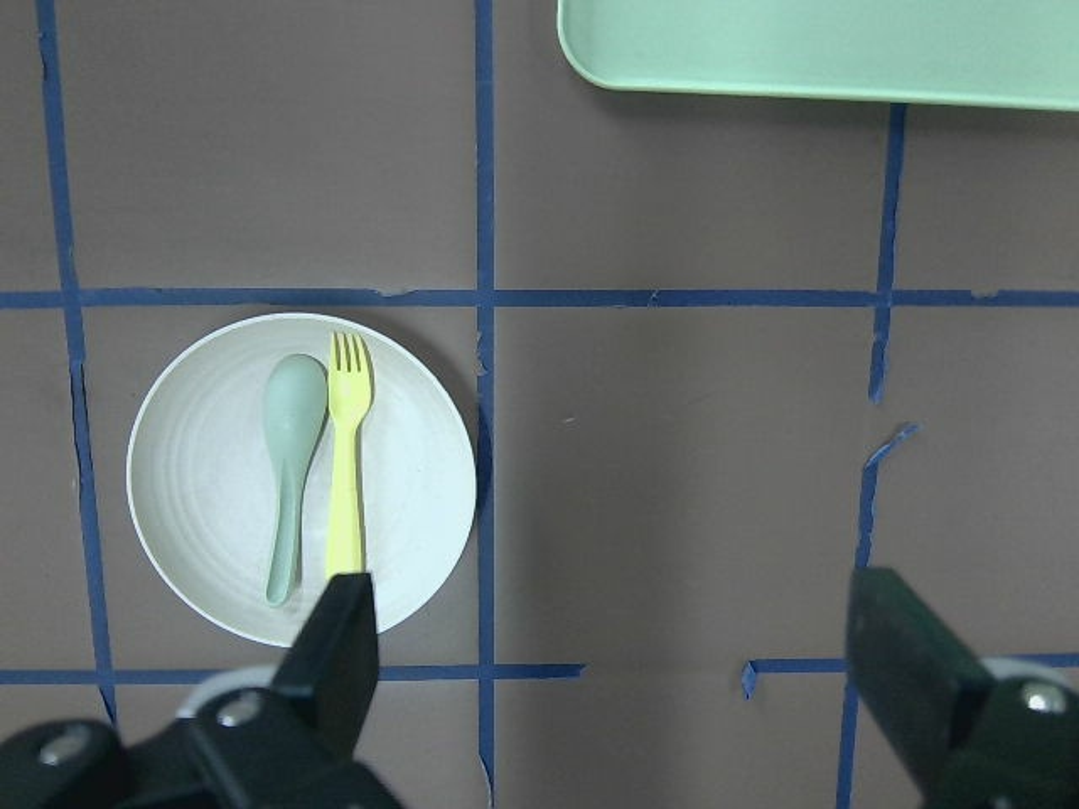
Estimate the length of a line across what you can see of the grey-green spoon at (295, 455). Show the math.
True span ≈ 14.2 cm
Edges: (295, 354), (295, 585)
Span in pixels = 585 - 354 = 231 px
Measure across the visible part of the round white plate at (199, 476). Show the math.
True span ≈ 19.6 cm
Edges: (128, 501), (470, 451)
Span in pixels = √((470 - 128)² + (501 - 451)²) = 346 px
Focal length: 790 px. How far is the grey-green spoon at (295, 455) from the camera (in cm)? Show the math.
Distance = focal length · true span / span in pixels = 790 · 14.2 / 231 = 48.6 cm
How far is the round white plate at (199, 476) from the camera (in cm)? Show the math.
Distance = focal length · true span / span in pixels = 790 · 19.6 / 346 = 44.8 cm
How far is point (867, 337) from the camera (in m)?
0.473
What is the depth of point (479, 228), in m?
0.452
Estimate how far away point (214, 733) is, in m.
0.095
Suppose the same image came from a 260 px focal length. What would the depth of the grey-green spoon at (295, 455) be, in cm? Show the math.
Distance = focal length · true span / span in pixels = 260 · 14.2 / 231 = 16.0 cm
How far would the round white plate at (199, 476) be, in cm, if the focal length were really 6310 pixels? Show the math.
Distance = focal length · true span / span in pixels = 6310 · 19.6 / 346 = 357.4 cm
